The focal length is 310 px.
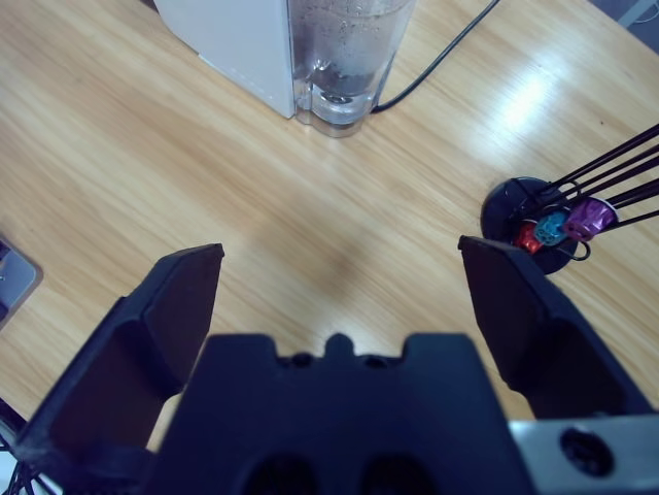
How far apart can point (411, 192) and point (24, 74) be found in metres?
0.44

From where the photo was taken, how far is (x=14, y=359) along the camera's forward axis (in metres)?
0.27

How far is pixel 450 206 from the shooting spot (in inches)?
13.27

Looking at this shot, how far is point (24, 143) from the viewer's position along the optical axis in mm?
302

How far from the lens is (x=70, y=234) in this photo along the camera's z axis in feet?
0.96

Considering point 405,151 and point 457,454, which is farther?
point 405,151

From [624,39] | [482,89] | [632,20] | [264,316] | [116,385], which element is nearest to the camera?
[116,385]

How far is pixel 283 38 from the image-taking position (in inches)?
9.22

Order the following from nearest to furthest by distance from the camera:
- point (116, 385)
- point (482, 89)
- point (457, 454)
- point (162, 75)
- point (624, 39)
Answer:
point (457, 454), point (116, 385), point (162, 75), point (482, 89), point (624, 39)

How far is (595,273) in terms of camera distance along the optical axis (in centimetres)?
34.0

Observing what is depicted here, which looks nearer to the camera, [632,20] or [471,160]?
[471,160]

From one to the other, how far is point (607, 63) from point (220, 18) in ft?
1.58

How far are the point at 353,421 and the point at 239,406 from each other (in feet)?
0.06

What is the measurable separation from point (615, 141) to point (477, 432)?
0.49 metres

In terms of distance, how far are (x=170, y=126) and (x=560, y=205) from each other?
1.264ft

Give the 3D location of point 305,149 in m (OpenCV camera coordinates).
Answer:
(-0.035, -0.122, 0.332)

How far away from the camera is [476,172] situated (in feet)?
1.14

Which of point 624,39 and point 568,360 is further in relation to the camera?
point 624,39

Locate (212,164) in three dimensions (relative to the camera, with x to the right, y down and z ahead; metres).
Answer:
(-0.130, -0.101, 0.318)

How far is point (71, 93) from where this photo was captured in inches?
12.43

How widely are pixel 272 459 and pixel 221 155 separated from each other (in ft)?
1.09

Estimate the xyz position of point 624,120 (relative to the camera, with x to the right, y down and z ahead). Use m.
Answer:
(0.366, -0.181, 0.379)

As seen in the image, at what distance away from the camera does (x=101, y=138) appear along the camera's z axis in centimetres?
31.1
